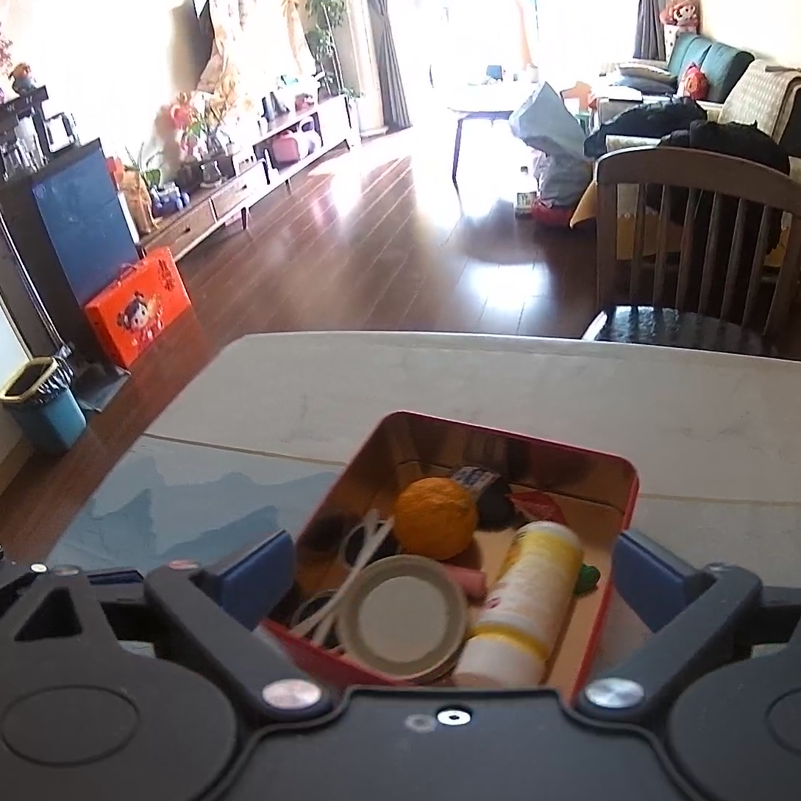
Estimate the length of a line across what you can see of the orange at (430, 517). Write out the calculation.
True span ≈ 5.2 cm
Endpoints: (393, 516), (476, 520)
Apparent span = √((476 - 393)² + (520 - 516)²) = 83 px
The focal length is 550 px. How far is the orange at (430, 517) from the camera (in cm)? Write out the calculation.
Distance from the camera = focal length × true span / apparent span = 550 × 5.2 / 83 = 34.5 cm
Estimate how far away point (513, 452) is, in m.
0.372
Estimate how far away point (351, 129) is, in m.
3.910
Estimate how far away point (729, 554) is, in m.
0.339
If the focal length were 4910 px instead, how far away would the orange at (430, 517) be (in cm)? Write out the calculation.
Distance from the camera = focal length × true span / apparent span = 4910 × 5.2 / 83 = 307.6 cm
